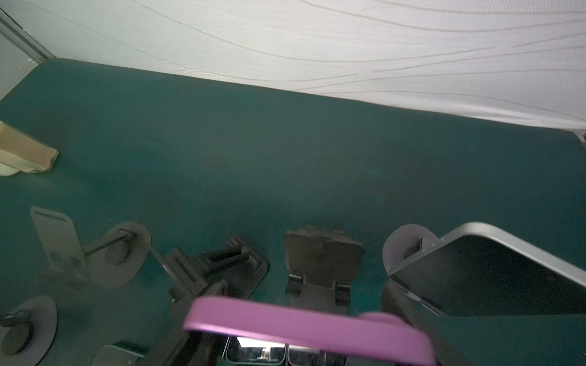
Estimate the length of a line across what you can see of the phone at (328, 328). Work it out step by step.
Physical span ≈ 6.4 cm
Edge pixels: (190, 308), (431, 344)
Span in pixels = √((431 - 190)² + (344 - 308)²) = 244 px
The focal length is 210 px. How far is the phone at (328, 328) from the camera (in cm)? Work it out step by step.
Distance from the camera = focal length × physical span / span in pixels = 210 × 6.4 / 244 = 5.5 cm
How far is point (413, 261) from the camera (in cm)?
17.6
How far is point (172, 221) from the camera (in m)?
0.31
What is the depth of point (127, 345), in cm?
24.7
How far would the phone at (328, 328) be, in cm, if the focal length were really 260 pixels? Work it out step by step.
Distance from the camera = focal length × physical span / span in pixels = 260 × 6.4 / 244 = 6.8 cm
